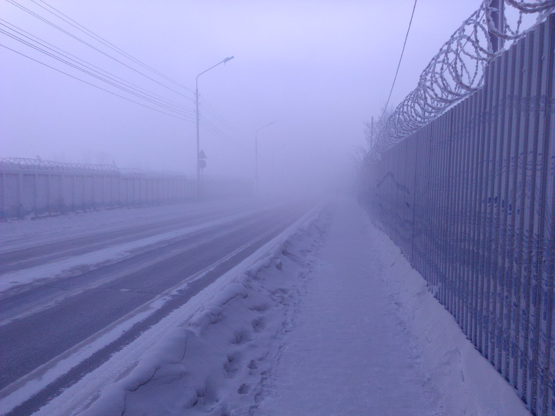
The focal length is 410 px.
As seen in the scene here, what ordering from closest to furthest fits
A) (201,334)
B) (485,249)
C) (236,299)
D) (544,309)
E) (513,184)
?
(544,309) < (513,184) < (485,249) < (201,334) < (236,299)

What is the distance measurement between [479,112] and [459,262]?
1.60 meters

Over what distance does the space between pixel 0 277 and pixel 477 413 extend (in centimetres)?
807

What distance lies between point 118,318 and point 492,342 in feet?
14.6

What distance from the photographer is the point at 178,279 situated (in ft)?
25.5

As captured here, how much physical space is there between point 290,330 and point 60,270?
5390mm

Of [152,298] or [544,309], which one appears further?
[152,298]

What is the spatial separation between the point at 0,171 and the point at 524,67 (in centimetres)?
1826

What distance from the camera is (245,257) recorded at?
33.6 feet

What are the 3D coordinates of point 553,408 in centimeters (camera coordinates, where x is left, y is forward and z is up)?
(-163, 243, -118)

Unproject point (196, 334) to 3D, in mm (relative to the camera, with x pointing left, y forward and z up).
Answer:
(840, 4266, -1307)

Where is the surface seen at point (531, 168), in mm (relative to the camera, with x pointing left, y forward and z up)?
(-1709, 2764, 264)

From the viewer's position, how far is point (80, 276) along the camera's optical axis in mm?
7742

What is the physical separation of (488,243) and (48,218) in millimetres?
19072

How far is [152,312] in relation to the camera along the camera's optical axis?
19.0ft

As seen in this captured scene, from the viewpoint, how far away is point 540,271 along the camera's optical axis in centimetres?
263

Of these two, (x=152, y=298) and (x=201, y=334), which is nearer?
(x=201, y=334)

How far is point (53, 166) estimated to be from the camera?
19.2 m

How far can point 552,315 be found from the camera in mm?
2490

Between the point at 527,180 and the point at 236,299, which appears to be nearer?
the point at 527,180

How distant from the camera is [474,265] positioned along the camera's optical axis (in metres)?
3.93

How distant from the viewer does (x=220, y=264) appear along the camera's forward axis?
30.7 feet

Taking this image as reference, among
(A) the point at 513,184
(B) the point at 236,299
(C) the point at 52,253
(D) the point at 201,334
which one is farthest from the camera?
(C) the point at 52,253
